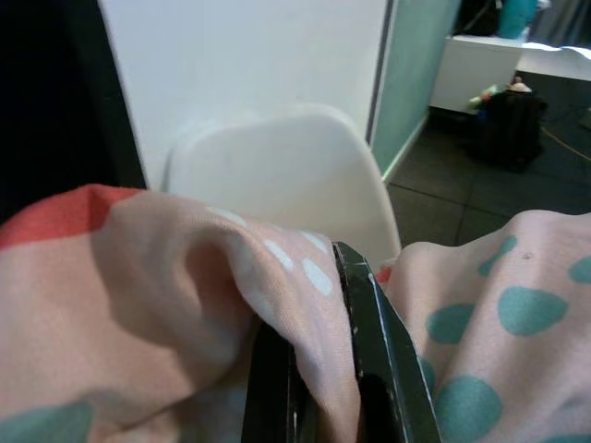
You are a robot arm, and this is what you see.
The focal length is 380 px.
A string stretched from point column 55, row 271 to point column 206, row 429 would measure 4.7 cm.
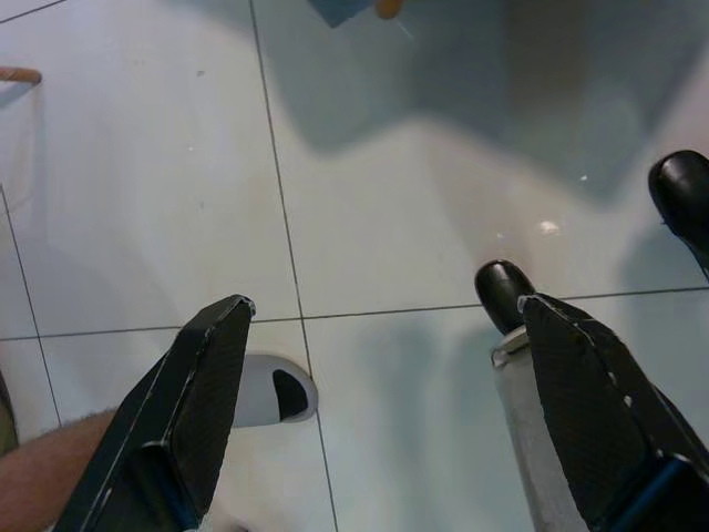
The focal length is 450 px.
A string stretched from point column 445, row 323 to point column 554, row 361 would measure 58.9 cm.
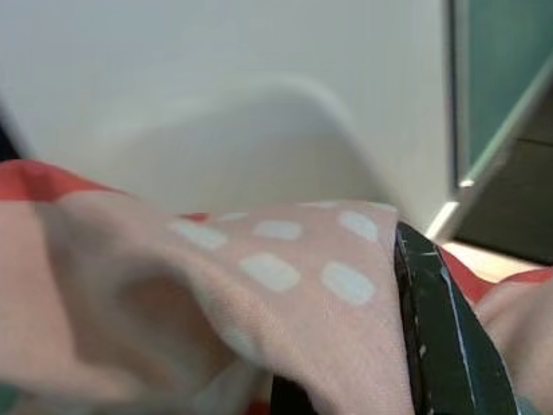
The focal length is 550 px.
A string stretched from point column 355, row 228 to point column 99, row 395 would measure 6.1 cm.
